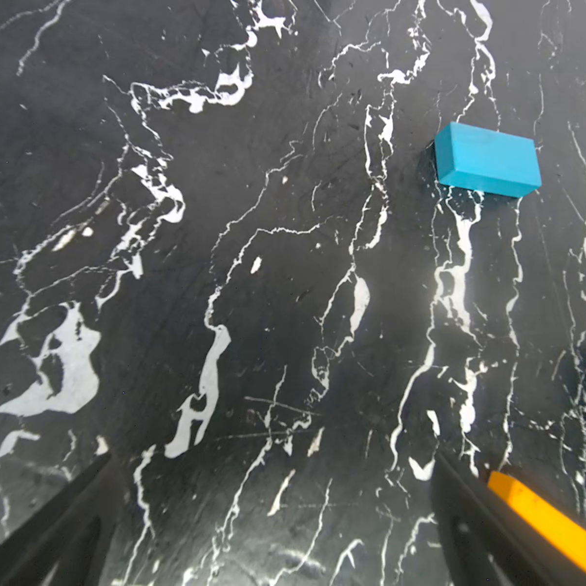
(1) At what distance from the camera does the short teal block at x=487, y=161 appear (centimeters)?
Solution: Approximately 18.7 centimeters.
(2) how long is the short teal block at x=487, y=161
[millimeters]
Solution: 64 millimeters end to end.
